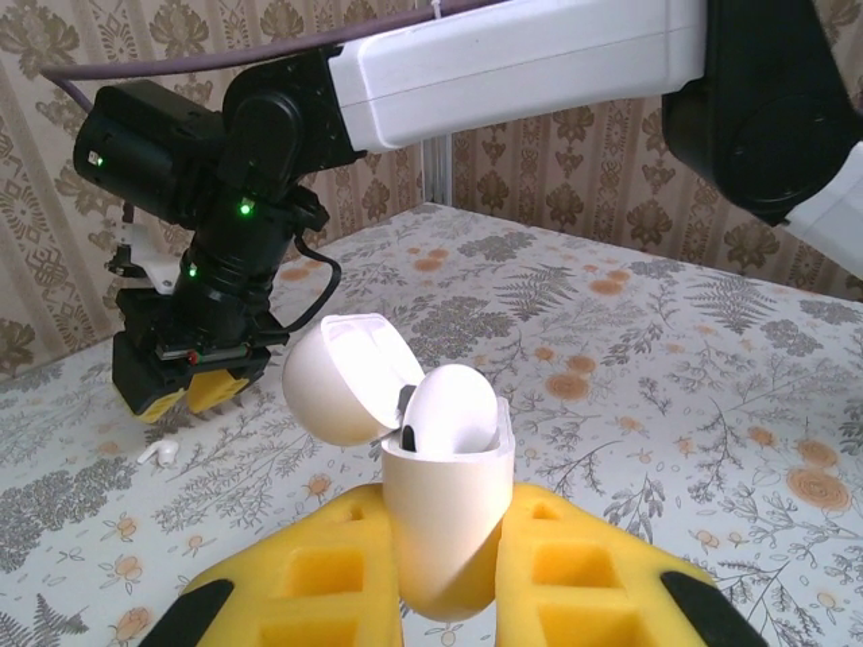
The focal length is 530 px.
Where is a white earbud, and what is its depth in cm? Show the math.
Position in the image: (451, 414)
Edge pixels: (406, 411), (496, 411)
Size in the image = 496 − 406 = 90 px
Physical size ≈ 1.5 cm
Distance from the camera = focal length × physical size ÷ size in the image = 530 × 1.5 ÷ 90 = 8.8 cm
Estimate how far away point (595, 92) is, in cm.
26.3
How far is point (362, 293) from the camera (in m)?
0.66
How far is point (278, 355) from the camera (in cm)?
55.2
